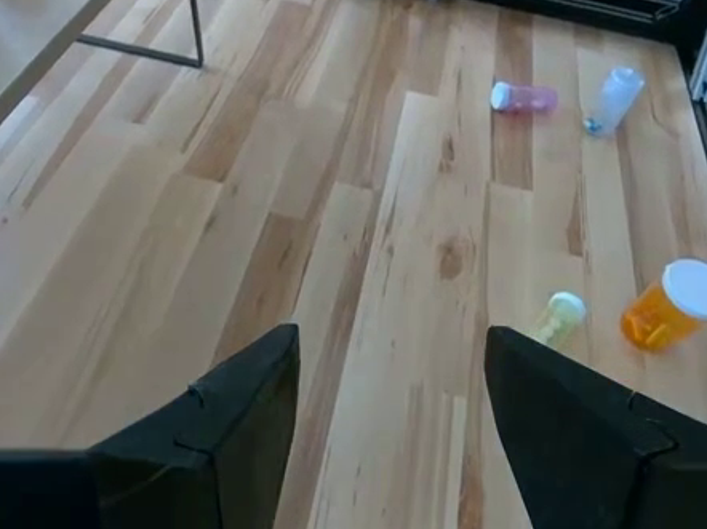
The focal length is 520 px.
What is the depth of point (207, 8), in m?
0.56
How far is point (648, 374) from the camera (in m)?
0.38
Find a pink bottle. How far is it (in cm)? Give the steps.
Location: (514, 98)
Edges: (491, 96), (555, 96)
Apparent size = 555 - 491 = 64 px
True size ≈ 6.6 cm
Depth = focal length × true size / apparent size = 520 × 6.6 / 64 = 53.6 cm
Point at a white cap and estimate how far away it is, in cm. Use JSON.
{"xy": [695, 283], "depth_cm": 34.6}
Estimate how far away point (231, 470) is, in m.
0.06
